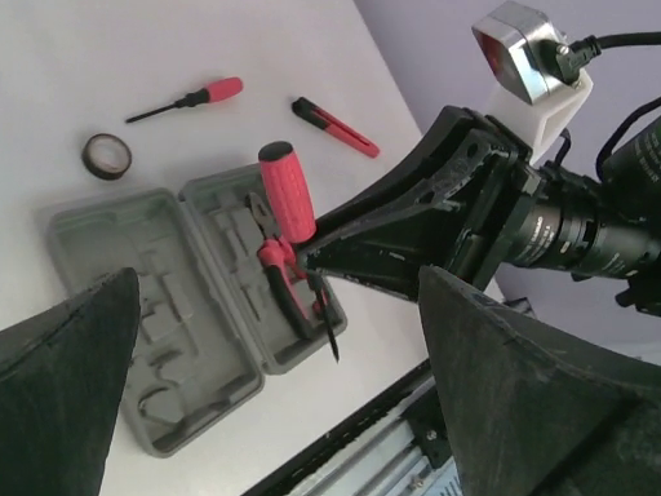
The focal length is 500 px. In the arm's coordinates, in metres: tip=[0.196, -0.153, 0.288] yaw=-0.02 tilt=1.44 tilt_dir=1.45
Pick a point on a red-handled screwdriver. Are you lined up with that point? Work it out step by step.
Red-handled screwdriver: pixel (288, 187)
Going straight down, the gripper lands at: (30, 411)
Offset right in the image ≈ 0.048 m
Offset up in the image ≈ 0.083 m
Image right, in the arm's axes = (cos(yaw), sin(yaw)) = (cos(-0.02), sin(-0.02)) = (1.000, -0.020)
Image up, in the arm's axes = (-sin(yaw), cos(yaw)) = (0.020, 1.000)
Move = offset right × image right + offset up × image up = 0.048 × (1.000, -0.020) + 0.083 × (0.020, 1.000) = (0.050, 0.082) m
Goal = tip + move = (0.196, -0.153) + (0.050, 0.082) = (0.246, -0.071) m
Distance to move = √(0.050² + 0.082²) = 0.096 m
Lined up (within 0.02 m)? 0.096 ≥ 0.02, so no
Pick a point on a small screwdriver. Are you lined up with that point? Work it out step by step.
Small screwdriver: pixel (185, 101)
Going straight down, the gripper lands at: (30, 411)
Offset right in the image ≈ 0.077 m
Offset up in the image ≈ 0.320 m
Image right, in the arm's axes = (cos(yaw), sin(yaw)) = (cos(-0.02), sin(-0.02)) = (1.000, -0.020)
Image up, in the arm's axes = (-sin(yaw), cos(yaw)) = (0.020, 1.000)
Move = offset right × image right + offset up × image up = 0.077 × (1.000, -0.020) + 0.320 × (0.020, 1.000) = (0.083, 0.318) m
Goal = tip + move = (0.196, -0.153) + (0.083, 0.318) = (0.279, 0.165) m
Distance to move = √(0.083² + 0.318²) = 0.329 m
Lined up (within 0.02 m)? 0.329 ≥ 0.02, so no
